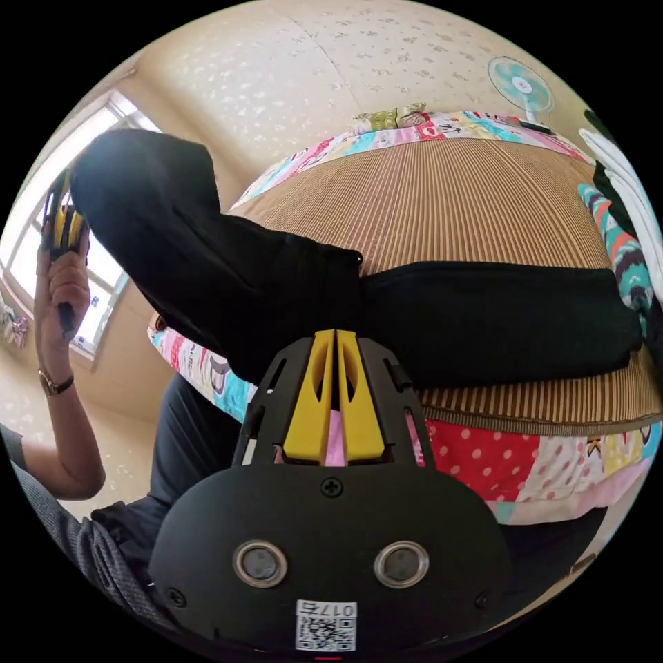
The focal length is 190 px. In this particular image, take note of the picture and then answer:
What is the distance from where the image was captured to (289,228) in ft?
1.306

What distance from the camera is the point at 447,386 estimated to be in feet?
0.439

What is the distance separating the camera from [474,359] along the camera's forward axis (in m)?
0.125

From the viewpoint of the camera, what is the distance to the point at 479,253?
0.165 m

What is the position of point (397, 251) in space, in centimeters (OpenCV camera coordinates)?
(8.7, -10.9, 22.1)

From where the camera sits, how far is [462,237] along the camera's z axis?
184 millimetres

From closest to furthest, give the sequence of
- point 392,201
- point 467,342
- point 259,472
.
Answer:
point 259,472, point 467,342, point 392,201

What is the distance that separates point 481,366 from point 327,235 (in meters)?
0.298

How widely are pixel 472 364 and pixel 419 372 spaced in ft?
0.142

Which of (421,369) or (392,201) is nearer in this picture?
(421,369)

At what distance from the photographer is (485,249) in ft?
0.535

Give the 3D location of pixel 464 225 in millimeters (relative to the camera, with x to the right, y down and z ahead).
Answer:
(178, -146, 190)

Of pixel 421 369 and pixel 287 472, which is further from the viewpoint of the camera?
pixel 421 369

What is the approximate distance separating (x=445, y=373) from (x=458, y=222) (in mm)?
209

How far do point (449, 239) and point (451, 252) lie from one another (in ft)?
0.081

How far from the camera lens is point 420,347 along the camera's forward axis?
0.494 feet

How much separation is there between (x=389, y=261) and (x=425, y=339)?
11.6 cm

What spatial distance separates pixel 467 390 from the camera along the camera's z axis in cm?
12.6

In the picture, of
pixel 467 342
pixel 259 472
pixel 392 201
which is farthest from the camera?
pixel 392 201

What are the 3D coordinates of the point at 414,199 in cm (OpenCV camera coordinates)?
(14.3, -23.0, 25.7)

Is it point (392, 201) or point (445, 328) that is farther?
point (392, 201)

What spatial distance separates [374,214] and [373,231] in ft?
0.176

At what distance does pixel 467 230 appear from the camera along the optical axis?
0.605ft
